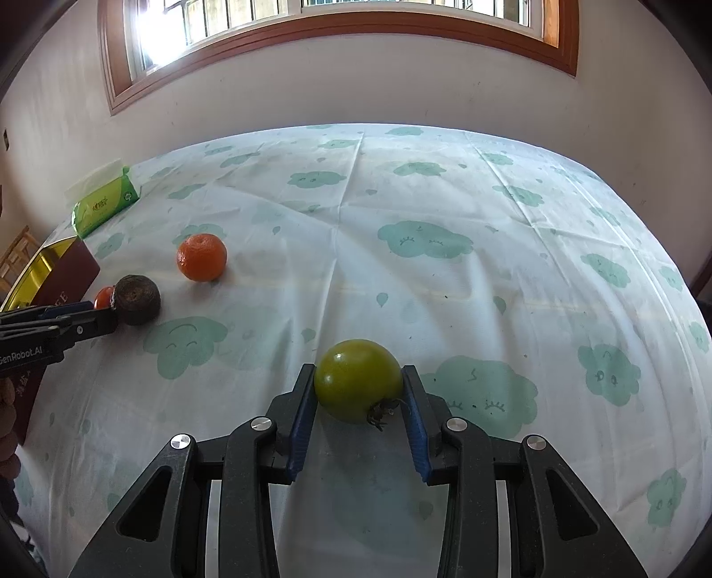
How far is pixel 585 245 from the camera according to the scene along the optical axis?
0.197 m

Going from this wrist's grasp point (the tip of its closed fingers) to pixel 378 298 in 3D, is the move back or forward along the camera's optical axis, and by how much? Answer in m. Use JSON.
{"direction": "forward", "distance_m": 0.031}

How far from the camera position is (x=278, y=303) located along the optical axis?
163 millimetres

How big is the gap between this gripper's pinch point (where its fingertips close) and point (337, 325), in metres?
0.033

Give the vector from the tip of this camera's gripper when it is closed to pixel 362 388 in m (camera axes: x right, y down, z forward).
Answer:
(0.001, -0.005, -0.034)

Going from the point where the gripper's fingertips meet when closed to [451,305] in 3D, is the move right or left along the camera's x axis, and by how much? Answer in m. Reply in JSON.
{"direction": "right", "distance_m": 0.054}

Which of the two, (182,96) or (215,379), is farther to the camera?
(182,96)

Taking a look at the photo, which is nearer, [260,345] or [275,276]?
[260,345]

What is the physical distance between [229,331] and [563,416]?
196 mm

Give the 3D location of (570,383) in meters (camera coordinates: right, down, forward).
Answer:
(0.122, 0.047, 0.117)

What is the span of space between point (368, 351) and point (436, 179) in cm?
24.1

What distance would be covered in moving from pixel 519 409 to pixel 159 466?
0.487 ft

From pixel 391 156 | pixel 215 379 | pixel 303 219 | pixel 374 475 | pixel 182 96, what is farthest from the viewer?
pixel 182 96

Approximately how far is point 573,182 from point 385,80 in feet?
1.655

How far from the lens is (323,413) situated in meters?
0.118

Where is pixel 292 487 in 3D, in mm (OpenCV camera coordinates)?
(-28, 80, 96)

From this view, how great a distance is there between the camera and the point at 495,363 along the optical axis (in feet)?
0.418

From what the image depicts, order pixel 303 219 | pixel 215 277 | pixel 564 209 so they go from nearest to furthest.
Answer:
pixel 215 277, pixel 303 219, pixel 564 209

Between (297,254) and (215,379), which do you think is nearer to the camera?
(215,379)

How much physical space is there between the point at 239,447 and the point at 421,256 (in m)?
0.159

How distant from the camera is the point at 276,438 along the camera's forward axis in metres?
0.073

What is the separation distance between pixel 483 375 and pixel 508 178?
282 mm

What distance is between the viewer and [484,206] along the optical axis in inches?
9.15

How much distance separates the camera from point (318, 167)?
0.297m

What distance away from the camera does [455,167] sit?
29.4 centimetres

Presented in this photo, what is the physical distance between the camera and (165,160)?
0.443 m

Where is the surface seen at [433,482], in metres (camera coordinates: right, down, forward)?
(0.022, 0.052, 0.064)
